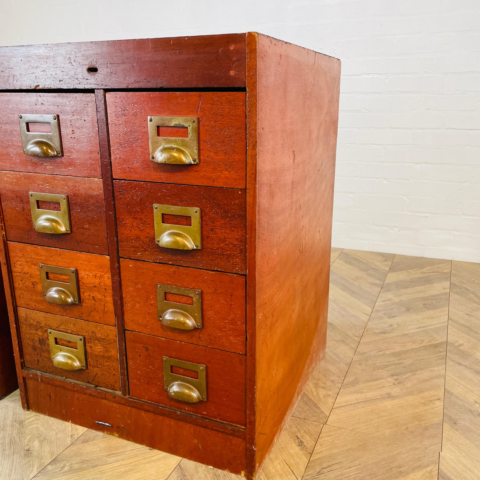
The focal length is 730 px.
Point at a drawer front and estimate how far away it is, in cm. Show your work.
Position in the image: (210, 137)
Endpoints: (109, 130), (245, 143)
Apparent size = sqrt((245 - 109)^2 + (143 - 130)^2) = 137 px
True size ≈ 19.0 cm
Depth = focal length * true size / apparent size = 730 * 19.0 / 137 = 101.2 cm
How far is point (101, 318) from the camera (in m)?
1.162
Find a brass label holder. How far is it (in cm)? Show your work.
Position in the image: (173, 143)
Endpoints: (148, 127), (198, 154)
Apparent size = sqrt((198 - 148)^2 + (154 - 127)^2) = 57 px
True size ≈ 7.8 cm
Depth = focal length * true size / apparent size = 730 * 7.8 / 57 = 99.9 cm
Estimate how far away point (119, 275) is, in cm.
112.1
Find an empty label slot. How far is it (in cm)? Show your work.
Position in the image: (172, 131)
Endpoints: (156, 130), (187, 133)
Apparent size = sqrt((187 - 156)^2 + (133 - 130)^2) = 31 px
True size ≈ 4.4 cm
Depth = focal length * true size / apparent size = 730 * 4.4 / 31 = 103.6 cm
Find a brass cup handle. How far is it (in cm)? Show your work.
Position in the image: (173, 155)
Endpoints: (154, 153), (196, 159)
Apparent size = sqrt((196 - 154)^2 + (159 - 153)^2) = 42 px
True size ≈ 5.8 cm
Depth = focal length * true size / apparent size = 730 * 5.8 / 42 = 100.8 cm
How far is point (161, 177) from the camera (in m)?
1.038
